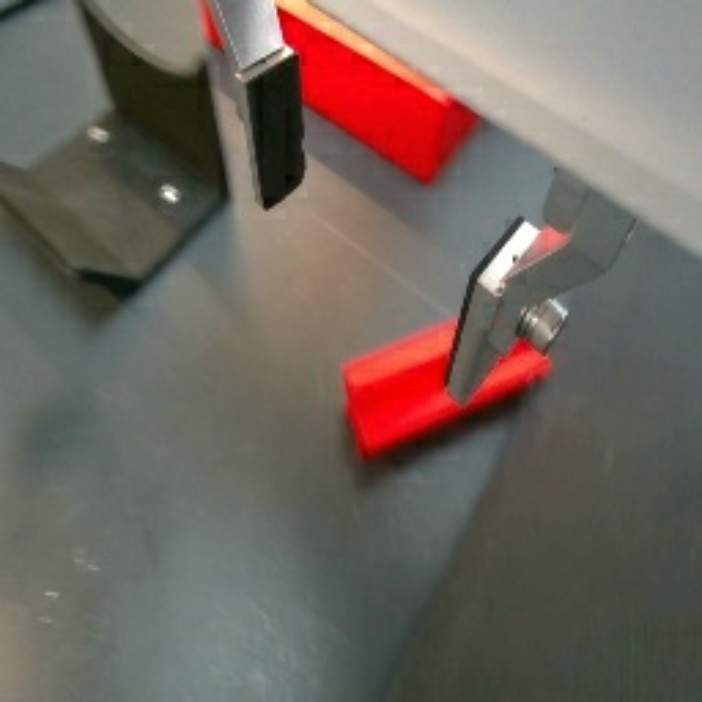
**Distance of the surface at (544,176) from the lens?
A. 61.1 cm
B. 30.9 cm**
B.

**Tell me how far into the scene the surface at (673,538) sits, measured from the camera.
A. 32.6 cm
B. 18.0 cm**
B.

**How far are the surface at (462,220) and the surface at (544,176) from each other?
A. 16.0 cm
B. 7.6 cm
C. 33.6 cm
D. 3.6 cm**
B.

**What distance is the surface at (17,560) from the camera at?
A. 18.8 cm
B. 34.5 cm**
A.

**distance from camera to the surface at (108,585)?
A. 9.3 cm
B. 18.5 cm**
B.

